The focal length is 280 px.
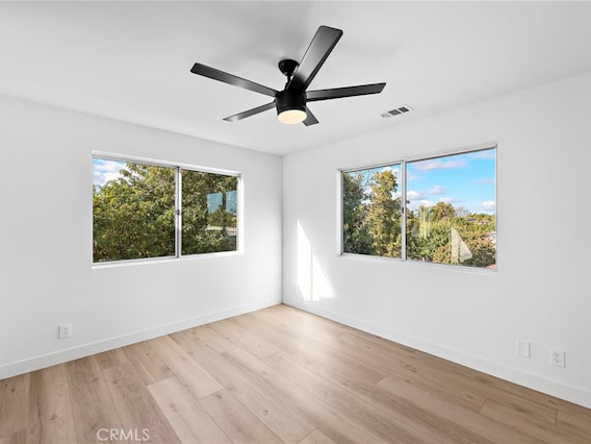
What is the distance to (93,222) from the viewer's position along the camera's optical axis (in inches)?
117

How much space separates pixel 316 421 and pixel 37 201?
3028 millimetres

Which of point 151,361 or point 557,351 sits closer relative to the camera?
point 557,351

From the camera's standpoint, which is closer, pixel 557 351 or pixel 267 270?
pixel 557 351

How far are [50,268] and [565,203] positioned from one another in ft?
14.6

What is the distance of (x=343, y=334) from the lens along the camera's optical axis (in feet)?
11.2

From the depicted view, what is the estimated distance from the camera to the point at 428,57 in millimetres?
1914

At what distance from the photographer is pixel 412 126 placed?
3073 millimetres

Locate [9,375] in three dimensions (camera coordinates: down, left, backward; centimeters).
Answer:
(133, 248, -247)

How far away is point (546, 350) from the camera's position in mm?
2247

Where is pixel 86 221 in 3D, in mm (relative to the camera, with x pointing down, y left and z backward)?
(-5, 2113, -2883)

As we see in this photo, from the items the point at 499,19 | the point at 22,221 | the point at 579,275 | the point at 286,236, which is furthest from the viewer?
the point at 286,236

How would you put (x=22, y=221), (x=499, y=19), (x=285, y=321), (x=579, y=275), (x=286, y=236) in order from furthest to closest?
1. (x=286, y=236)
2. (x=285, y=321)
3. (x=22, y=221)
4. (x=579, y=275)
5. (x=499, y=19)

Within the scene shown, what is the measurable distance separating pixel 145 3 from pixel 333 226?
9.89 ft

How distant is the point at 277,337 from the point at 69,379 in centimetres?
194

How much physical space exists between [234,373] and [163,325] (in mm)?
1331

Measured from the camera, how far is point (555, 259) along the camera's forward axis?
2223mm

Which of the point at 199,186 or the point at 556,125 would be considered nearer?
the point at 556,125

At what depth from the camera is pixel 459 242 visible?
2.85 metres

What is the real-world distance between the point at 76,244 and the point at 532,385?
428 centimetres

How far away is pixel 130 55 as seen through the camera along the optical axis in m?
1.90

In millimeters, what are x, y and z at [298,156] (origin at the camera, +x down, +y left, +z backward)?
(-1015, -41, -4422)

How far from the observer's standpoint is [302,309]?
4327mm
